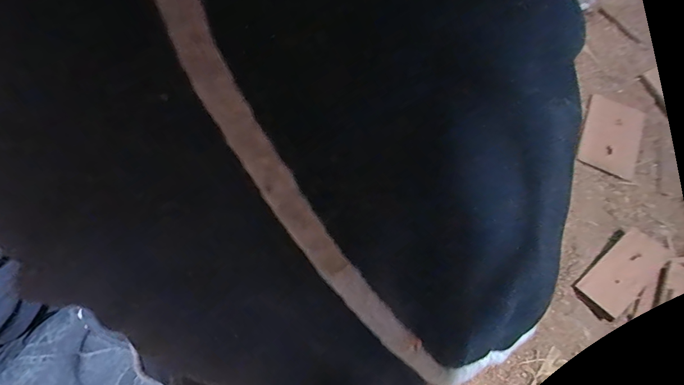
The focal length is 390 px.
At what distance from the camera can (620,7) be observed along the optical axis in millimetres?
634

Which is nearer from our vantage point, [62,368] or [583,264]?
[62,368]

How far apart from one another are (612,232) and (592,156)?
0.11 metres

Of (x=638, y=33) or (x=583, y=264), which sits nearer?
(x=583, y=264)

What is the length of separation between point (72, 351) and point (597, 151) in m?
0.65

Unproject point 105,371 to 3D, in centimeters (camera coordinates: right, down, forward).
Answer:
(-19.3, 14.6, 31.9)

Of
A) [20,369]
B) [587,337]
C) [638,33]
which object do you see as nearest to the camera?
[20,369]

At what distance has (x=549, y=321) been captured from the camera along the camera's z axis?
1.541 ft

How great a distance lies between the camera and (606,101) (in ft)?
1.88

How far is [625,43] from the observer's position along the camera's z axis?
0.60 m

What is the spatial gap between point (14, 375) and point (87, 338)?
0.05m

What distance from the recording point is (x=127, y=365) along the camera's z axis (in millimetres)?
323

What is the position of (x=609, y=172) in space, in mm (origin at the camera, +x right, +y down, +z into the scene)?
(378, -28, 552)

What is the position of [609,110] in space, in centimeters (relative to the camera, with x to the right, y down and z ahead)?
(39.0, -12.0, 57.0)

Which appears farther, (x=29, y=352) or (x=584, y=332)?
(x=584, y=332)

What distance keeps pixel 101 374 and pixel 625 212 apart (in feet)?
2.07

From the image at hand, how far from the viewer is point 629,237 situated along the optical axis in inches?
19.43

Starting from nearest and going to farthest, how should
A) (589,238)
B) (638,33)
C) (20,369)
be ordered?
1. (20,369)
2. (589,238)
3. (638,33)

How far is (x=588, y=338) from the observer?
45.7cm

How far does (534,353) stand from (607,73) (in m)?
0.44

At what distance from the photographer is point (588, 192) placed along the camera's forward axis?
538 mm

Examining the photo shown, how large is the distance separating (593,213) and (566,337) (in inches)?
6.89

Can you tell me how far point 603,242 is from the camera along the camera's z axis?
1.652 ft
